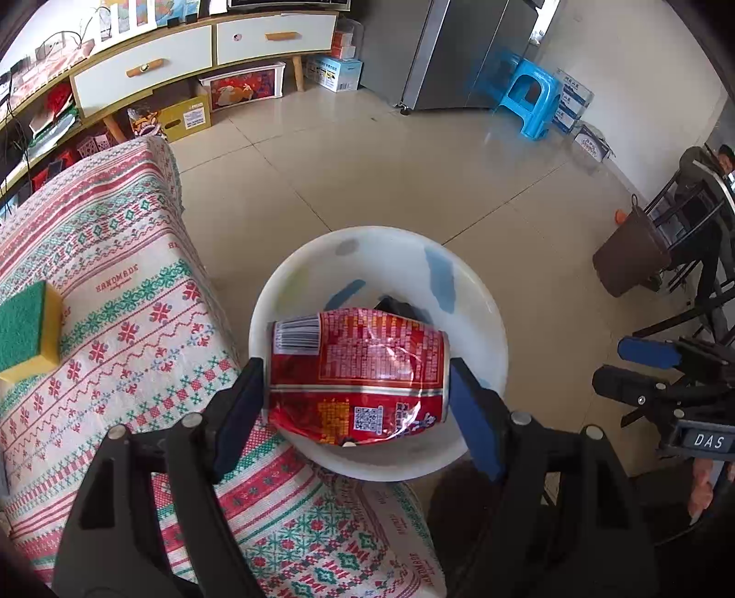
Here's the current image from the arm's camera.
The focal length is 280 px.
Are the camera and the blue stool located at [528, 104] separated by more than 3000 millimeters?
No
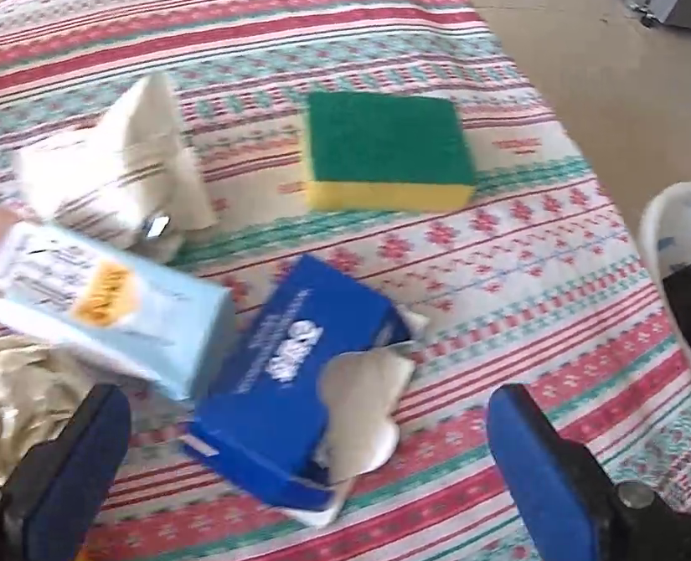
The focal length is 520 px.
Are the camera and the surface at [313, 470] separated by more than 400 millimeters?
No
